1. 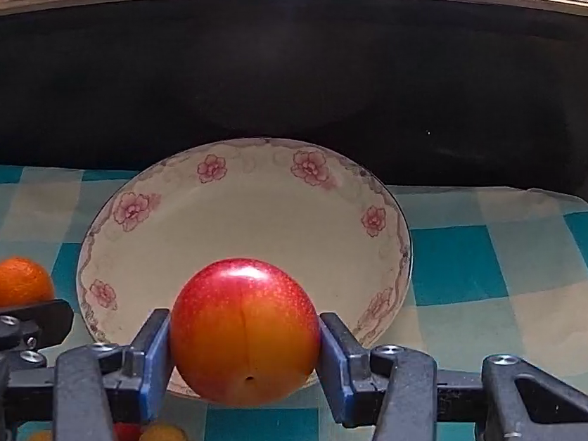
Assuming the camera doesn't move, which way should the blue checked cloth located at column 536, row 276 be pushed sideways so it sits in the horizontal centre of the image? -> left
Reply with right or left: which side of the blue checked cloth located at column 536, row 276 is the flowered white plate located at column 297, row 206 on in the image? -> left
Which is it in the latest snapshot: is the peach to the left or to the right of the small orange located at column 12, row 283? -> right
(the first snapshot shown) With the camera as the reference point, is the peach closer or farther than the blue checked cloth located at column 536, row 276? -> closer
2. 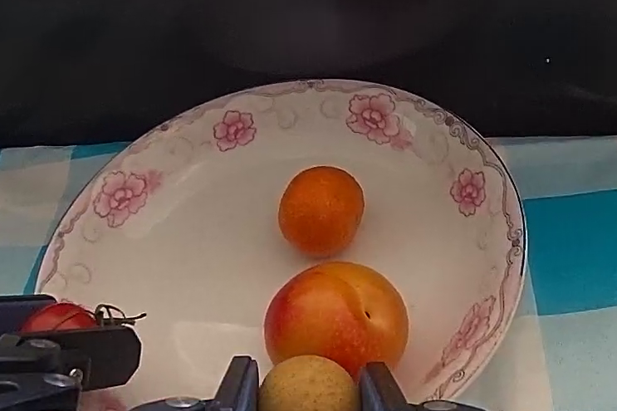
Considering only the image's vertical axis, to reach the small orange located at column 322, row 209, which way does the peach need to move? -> up
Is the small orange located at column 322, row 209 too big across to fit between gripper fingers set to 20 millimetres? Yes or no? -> yes
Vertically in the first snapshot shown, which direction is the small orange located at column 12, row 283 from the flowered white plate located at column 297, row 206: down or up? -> down
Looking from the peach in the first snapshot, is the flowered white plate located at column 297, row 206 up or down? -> up
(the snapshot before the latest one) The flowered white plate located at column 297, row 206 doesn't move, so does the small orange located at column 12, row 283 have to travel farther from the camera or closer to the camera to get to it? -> farther
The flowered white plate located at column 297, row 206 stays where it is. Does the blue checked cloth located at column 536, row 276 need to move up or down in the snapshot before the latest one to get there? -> up
